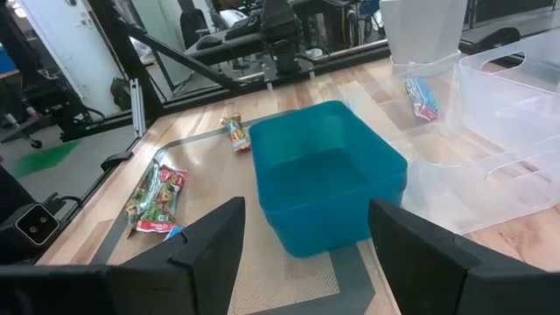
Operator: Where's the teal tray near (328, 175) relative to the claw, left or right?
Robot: Right for the teal tray near (328, 175).
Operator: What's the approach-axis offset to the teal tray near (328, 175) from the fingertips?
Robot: It's 0.230 meters.
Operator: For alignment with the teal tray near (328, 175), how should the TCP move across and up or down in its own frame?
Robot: The gripper should go 0.049 meters to the right and 0.089 meters down.
